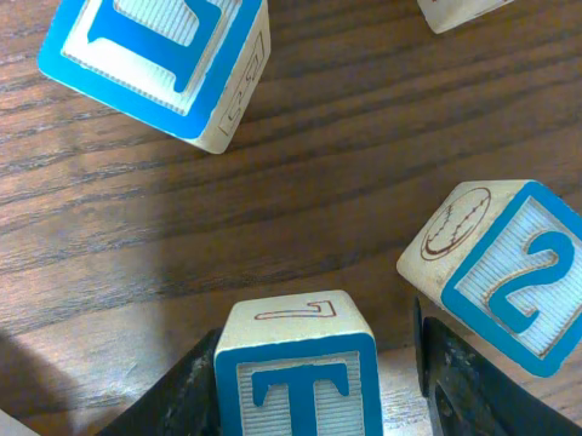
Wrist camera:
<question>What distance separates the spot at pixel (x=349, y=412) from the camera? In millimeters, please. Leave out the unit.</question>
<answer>72</answer>
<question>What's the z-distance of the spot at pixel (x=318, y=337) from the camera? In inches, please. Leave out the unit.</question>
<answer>3</answer>
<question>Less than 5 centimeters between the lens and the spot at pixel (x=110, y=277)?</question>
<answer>No</answer>
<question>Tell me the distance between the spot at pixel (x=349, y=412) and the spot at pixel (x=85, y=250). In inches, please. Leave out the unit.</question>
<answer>3</answer>
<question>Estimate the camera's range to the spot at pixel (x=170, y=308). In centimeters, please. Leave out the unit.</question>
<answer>10</answer>
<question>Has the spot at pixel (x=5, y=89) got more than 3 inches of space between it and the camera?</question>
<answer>Yes</answer>
